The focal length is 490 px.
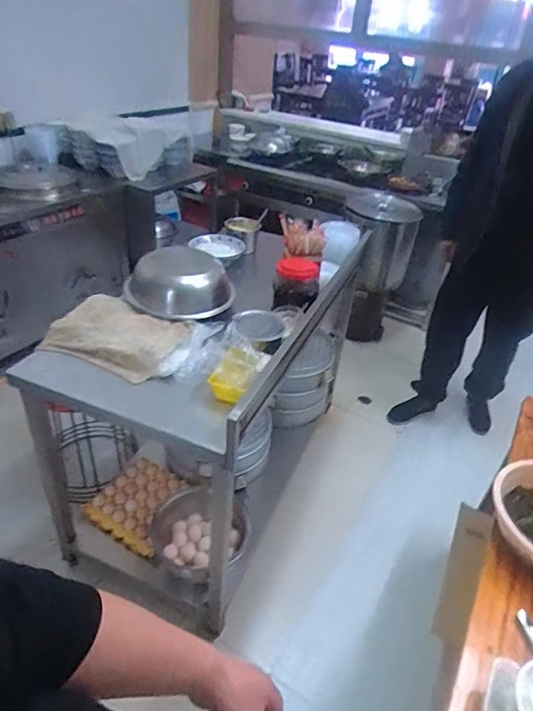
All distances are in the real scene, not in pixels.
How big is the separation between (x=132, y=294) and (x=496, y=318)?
1.620 metres

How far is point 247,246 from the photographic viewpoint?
1943 millimetres

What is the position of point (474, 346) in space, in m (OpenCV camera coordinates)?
(0.969, -0.044, 2.276)

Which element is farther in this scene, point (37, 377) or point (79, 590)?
point (37, 377)

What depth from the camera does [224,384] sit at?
1.105 m

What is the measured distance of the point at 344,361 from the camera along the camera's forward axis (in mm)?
2592

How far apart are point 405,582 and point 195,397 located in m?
1.032

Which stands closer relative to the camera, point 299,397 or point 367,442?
point 299,397

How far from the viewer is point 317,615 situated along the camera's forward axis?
62.15 inches

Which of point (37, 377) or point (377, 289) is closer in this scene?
point (37, 377)

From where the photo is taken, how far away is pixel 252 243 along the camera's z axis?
1.955m

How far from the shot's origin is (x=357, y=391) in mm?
2499

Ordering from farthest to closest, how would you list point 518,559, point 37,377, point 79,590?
point 37,377 → point 518,559 → point 79,590

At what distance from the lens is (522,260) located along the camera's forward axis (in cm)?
197.2

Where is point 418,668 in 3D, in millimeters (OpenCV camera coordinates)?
(461, 950, 1482)

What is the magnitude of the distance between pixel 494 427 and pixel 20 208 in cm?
233.4

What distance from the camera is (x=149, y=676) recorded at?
478 mm

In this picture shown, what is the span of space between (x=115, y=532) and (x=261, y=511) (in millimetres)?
491

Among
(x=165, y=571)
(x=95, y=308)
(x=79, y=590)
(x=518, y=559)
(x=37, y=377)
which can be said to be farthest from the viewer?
(x=165, y=571)

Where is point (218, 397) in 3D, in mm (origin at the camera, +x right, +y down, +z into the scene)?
(-109, 94, 1106)

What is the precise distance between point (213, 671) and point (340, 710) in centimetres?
116.6

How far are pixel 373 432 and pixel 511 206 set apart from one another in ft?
3.729

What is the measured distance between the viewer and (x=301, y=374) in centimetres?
194.0
